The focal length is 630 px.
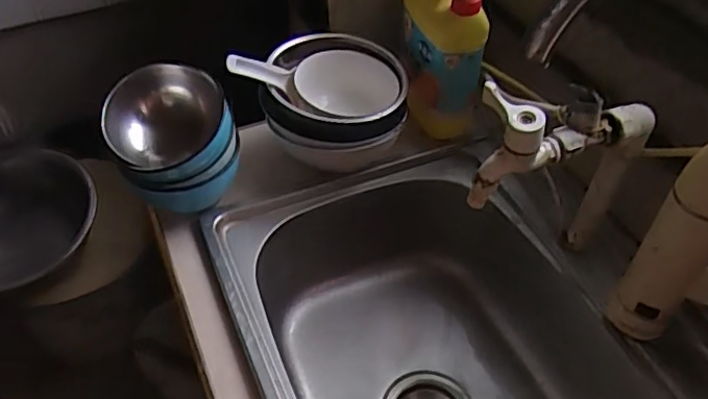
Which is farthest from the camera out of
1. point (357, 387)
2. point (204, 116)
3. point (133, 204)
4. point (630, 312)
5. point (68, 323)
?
point (133, 204)

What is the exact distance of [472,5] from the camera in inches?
29.33

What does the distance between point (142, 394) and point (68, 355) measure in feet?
0.60

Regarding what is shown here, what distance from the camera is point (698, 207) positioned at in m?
0.54

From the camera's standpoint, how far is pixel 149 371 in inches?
55.03

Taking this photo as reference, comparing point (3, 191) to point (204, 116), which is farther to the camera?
point (3, 191)

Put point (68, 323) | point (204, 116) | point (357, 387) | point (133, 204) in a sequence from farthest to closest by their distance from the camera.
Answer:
point (133, 204) → point (68, 323) → point (357, 387) → point (204, 116)

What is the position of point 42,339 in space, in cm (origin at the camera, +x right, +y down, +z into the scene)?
(-68.6, 30.7, 136.9)

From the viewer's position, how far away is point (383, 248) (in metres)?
0.84

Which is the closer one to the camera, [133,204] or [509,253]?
[509,253]

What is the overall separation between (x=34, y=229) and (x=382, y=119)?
3.201 ft

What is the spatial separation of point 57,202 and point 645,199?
1.18 metres

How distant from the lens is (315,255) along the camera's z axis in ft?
2.71

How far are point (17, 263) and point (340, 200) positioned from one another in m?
0.90

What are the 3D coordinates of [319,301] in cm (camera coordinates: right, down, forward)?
(-4.7, 13.9, 85.7)

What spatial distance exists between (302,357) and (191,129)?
1.048 feet

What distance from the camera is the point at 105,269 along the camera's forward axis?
1372 millimetres

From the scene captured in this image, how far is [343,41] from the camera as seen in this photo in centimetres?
83.6

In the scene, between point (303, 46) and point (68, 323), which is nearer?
point (303, 46)

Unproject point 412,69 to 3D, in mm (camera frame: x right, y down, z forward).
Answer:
(77, -172, 833)

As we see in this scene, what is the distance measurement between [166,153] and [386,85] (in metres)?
0.30

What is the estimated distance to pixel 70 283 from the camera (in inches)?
53.32

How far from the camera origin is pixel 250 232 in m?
0.75
